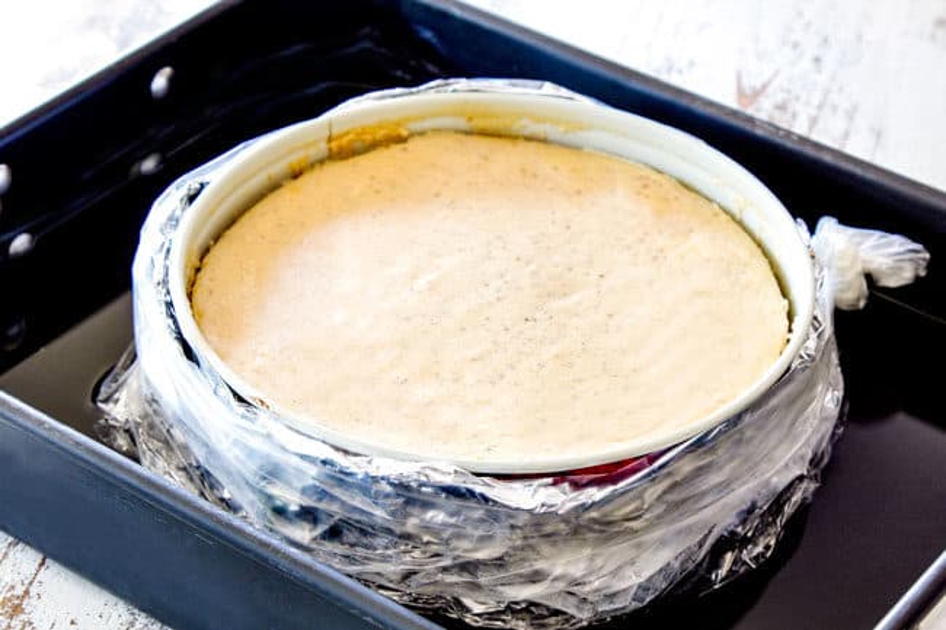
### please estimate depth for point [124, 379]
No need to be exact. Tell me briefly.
Measured from the camera, point [124, 379] is 74 centimeters away.

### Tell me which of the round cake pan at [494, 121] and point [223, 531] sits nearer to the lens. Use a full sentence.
Measured from the camera, the closer of the round cake pan at [494, 121] and point [223, 531] is point [223, 531].

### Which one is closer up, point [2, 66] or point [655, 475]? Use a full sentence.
Checking point [2, 66] against point [655, 475], the one with less depth is point [655, 475].

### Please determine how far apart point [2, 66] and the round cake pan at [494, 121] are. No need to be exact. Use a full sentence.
A string stretched from point [2, 66] to the round cake pan at [494, 121] would measure 27 centimeters.

